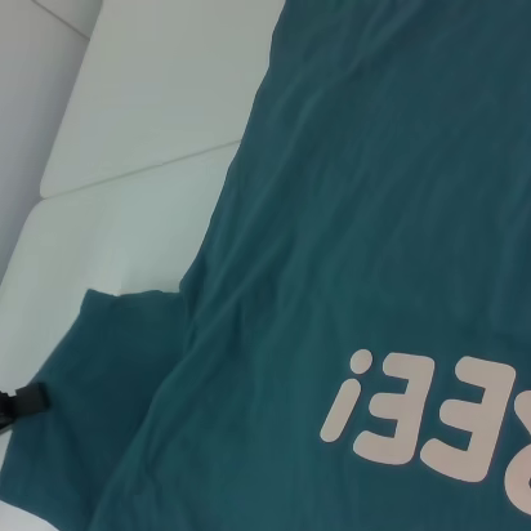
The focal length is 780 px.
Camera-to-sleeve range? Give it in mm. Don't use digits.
Five hundred fifty-eight millimetres
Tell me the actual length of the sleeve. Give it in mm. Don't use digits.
One hundred seventy-seven millimetres
